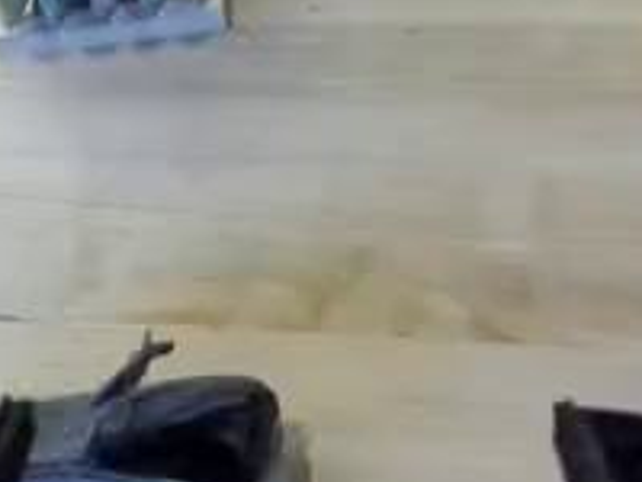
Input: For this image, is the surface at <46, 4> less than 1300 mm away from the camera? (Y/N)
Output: Y
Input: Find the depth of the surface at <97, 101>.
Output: The range from the camera to the surface at <97, 101> is 596 mm.
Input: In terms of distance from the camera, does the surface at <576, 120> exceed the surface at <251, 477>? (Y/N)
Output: Y
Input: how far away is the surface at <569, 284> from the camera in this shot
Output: The surface at <569, 284> sits 498 mm from the camera.
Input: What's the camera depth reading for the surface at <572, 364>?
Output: Along the camera's viewing axis, the surface at <572, 364> is 477 mm out.
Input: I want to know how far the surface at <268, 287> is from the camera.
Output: The image puts the surface at <268, 287> at a depth of 517 mm.
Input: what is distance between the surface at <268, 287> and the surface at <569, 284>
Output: Straight-line distance, the surface at <268, 287> to the surface at <569, 284>: 129 mm.
